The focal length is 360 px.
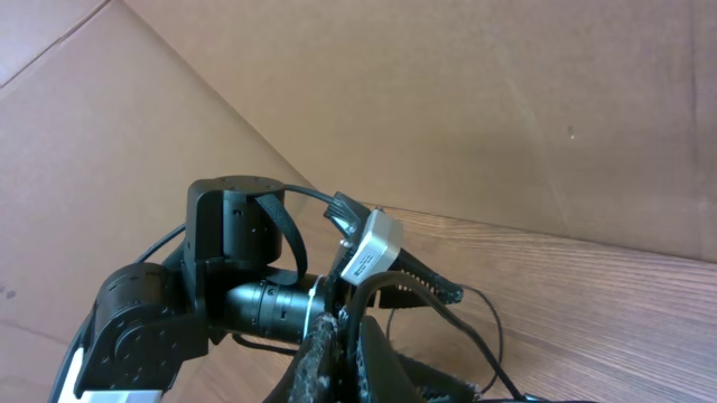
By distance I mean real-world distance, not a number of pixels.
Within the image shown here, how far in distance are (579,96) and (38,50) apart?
92.6 centimetres

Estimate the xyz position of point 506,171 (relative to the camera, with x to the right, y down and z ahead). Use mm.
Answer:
(211, -39, 505)

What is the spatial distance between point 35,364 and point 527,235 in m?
0.990

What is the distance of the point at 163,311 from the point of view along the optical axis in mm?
240

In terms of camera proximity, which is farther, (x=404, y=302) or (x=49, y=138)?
(x=49, y=138)

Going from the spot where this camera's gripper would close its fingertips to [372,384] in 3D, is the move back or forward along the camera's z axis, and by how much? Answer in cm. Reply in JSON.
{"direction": "back", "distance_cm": 3.5}

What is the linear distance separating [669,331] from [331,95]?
543 mm

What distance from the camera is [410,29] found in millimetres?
384

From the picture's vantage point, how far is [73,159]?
0.748m

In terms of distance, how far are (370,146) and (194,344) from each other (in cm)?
47.0

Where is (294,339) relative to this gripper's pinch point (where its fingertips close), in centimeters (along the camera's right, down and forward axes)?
(-4.6, 7.2, 18.1)

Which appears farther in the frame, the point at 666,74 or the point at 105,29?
the point at 105,29

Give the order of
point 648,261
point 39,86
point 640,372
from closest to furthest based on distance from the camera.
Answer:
1. point 640,372
2. point 648,261
3. point 39,86

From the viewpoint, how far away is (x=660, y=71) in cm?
28.6

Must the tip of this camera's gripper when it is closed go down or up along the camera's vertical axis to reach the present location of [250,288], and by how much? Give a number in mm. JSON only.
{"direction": "down", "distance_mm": 33}

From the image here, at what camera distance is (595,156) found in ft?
1.300

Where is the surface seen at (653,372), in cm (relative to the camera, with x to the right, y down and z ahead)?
(34.0, 19.7, 41.0)

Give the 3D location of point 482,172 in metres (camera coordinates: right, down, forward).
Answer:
(0.188, -0.040, 0.539)

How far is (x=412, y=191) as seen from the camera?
28.42 inches

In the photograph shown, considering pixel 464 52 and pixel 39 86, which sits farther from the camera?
pixel 39 86

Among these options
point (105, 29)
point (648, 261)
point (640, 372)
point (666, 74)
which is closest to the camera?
point (666, 74)

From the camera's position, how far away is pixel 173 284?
27.2cm

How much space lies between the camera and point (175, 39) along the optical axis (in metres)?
0.719

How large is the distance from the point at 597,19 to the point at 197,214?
33.4cm

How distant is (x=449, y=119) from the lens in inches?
18.66

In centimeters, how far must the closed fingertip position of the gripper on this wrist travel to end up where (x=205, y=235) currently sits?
19.2

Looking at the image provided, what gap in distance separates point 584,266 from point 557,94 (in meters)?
0.290
